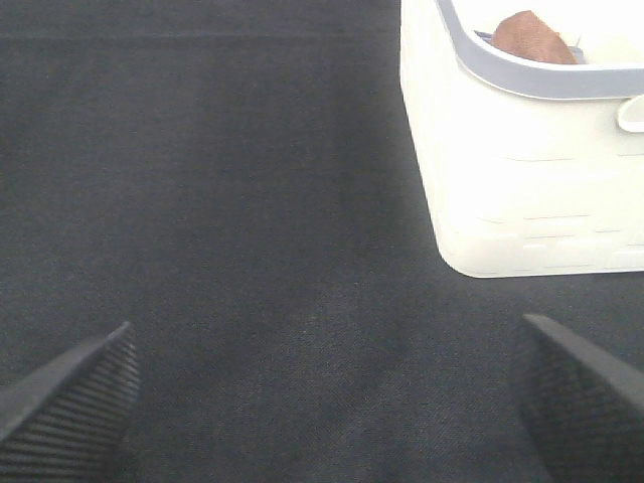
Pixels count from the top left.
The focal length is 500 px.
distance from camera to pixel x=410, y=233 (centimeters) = 45.4
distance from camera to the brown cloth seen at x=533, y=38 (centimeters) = 47.4
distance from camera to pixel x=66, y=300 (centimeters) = 41.9
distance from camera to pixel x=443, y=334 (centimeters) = 39.1
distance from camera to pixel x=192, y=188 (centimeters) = 49.6
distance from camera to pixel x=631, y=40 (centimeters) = 54.1
